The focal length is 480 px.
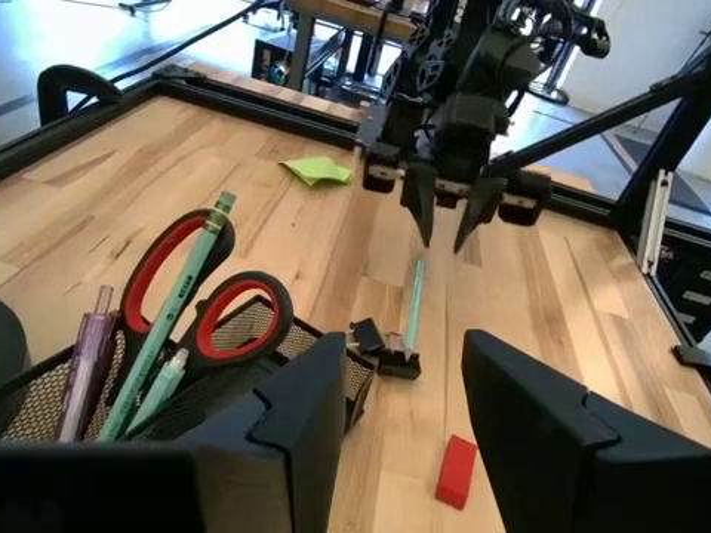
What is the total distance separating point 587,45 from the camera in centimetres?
165.6

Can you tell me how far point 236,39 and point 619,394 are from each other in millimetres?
4160

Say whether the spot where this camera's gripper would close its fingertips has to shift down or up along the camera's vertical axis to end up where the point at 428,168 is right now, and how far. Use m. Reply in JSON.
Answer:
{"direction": "up", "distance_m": 0.115}

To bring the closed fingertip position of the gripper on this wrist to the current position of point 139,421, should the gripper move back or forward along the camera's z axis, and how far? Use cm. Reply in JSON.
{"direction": "forward", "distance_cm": 9.7}

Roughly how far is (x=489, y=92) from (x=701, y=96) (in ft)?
1.119

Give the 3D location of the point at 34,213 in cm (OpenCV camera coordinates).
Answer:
(-28.9, -4.7, 43.5)

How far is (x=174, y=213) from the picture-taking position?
48.8 cm

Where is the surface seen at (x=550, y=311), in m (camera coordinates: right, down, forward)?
(0.210, 0.049, 0.511)

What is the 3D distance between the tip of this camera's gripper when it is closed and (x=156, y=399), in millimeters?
147

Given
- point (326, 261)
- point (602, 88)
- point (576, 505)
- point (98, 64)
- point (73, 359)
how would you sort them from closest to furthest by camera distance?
point (576, 505)
point (73, 359)
point (326, 261)
point (98, 64)
point (602, 88)

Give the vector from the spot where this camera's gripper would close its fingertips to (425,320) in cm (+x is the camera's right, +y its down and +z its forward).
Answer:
(5.4, 3.1, 34.0)

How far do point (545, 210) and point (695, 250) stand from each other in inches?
9.38

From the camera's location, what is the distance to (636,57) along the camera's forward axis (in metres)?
4.126

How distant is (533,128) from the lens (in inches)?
153.25

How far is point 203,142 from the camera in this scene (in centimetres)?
62.6

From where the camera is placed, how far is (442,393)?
1.255 feet

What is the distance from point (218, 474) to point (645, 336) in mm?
584

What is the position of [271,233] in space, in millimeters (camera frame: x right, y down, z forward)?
(-87, -35, 501)

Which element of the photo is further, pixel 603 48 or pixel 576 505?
pixel 603 48

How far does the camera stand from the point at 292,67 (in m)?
2.047

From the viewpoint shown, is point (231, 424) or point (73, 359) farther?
point (73, 359)

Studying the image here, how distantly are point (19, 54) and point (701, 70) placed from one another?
3356mm

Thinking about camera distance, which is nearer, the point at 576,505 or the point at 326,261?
the point at 576,505

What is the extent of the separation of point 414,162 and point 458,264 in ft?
0.440

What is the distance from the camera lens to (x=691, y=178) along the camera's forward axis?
4.158 m

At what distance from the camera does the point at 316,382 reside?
0.078 meters

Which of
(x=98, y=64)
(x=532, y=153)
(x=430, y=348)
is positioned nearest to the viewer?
(x=430, y=348)
